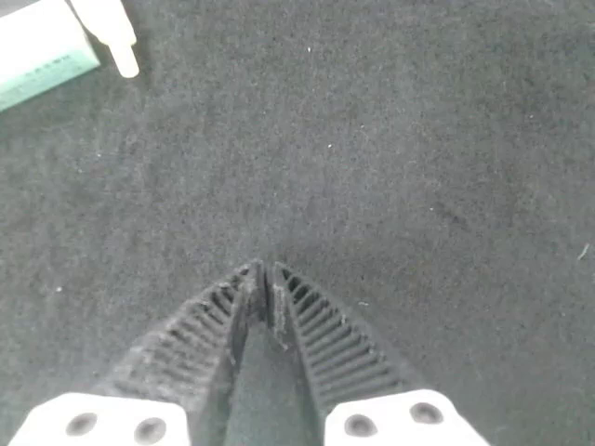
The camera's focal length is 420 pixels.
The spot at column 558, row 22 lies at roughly 16.4 centimeters from the camera.
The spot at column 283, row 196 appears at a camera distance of 14.6 centimeters.
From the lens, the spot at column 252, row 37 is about 15.2 centimeters away.
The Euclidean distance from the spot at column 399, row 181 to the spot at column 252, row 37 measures 7.3 centimeters.
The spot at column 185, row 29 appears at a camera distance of 15.0 centimeters.
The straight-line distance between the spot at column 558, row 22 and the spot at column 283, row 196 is 12.8 centimeters.
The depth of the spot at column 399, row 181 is 14.9 centimeters.
